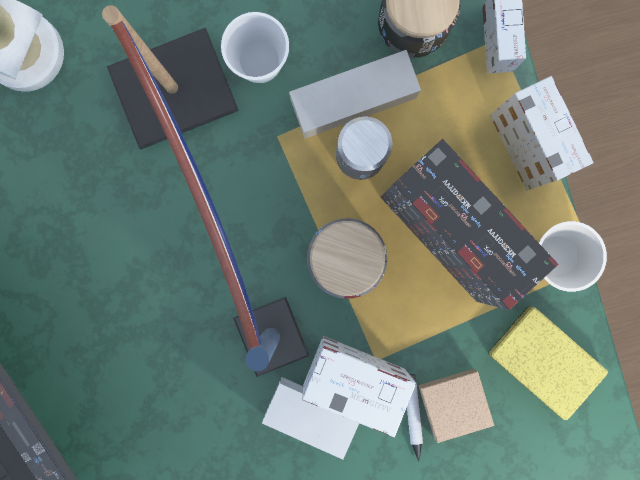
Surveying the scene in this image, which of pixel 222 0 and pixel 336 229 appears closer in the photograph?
pixel 336 229

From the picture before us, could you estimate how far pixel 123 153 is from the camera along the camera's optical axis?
1.301 metres

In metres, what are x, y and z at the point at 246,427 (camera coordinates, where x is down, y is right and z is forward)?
(0.202, -0.079, 1.296)

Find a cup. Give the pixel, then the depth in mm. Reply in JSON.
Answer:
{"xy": [255, 46], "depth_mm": 1299}

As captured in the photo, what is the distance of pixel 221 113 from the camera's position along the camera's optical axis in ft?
4.223

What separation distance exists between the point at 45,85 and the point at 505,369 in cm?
58.2

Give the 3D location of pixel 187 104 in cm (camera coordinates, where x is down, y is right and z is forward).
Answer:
(-14.5, -14.1, 128.7)

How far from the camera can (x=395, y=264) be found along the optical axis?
1.299m

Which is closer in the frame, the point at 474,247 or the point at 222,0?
the point at 474,247

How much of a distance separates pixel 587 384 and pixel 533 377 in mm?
57

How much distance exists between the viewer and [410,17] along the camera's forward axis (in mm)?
1189

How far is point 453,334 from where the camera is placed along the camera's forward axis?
4.260ft

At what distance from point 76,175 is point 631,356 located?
1011mm

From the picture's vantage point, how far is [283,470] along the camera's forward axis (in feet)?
4.250

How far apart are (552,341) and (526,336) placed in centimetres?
2.8

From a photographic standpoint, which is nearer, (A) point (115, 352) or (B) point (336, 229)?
(B) point (336, 229)

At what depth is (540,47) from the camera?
192.8 cm

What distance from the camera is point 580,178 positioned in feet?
6.313
